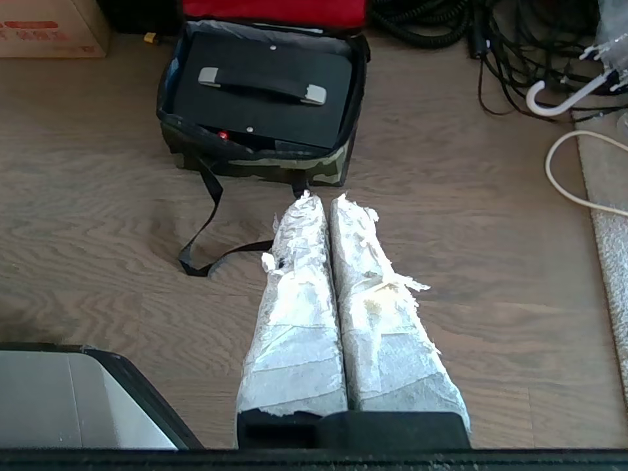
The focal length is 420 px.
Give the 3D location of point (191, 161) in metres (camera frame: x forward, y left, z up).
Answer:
(0.695, 0.209, 0.125)

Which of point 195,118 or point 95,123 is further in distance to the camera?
point 95,123

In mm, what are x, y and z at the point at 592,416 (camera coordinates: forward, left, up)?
(672, -431, -281)

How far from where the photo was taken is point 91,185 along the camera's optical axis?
0.73m

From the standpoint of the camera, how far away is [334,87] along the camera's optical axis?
647mm

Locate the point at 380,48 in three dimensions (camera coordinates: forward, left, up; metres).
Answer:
(0.841, -0.129, 0.373)

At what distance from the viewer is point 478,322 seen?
0.70 meters

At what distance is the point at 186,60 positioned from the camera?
0.64 m

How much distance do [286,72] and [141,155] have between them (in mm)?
313

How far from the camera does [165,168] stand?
0.75 metres

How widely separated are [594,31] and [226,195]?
2.577 ft

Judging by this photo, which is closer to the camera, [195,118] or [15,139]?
[195,118]

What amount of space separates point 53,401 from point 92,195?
428 mm

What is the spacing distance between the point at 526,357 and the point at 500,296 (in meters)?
0.10

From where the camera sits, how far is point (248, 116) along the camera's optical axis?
623 mm

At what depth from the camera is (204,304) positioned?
0.68 meters

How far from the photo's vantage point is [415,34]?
2.718 ft

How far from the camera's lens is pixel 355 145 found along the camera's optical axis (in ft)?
2.56

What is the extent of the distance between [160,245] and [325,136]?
336mm

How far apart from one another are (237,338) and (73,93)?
0.57 metres

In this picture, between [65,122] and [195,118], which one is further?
[65,122]
